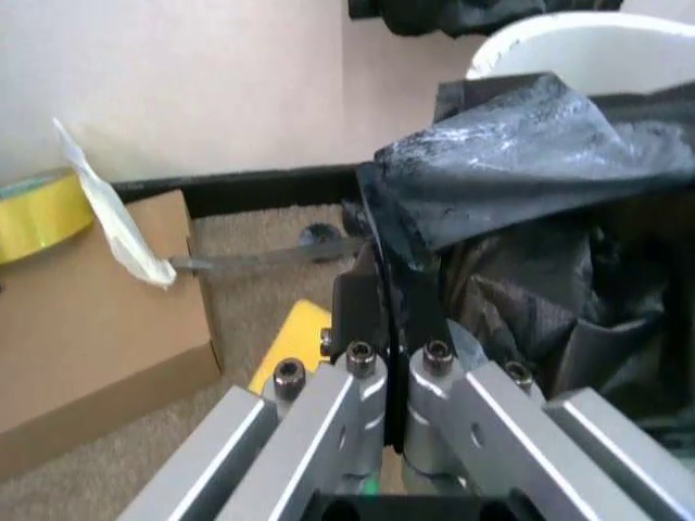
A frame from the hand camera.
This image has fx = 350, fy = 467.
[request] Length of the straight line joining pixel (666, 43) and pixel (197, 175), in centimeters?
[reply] Around 48.0 centimeters
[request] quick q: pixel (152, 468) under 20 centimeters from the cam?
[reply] No
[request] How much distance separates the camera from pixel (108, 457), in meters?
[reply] Around 0.328 meters
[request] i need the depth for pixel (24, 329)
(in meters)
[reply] Around 0.325 meters
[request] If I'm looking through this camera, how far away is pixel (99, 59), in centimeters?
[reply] Around 36.7 centimeters
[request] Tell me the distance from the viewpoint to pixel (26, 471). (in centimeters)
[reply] Around 31.6 centimeters
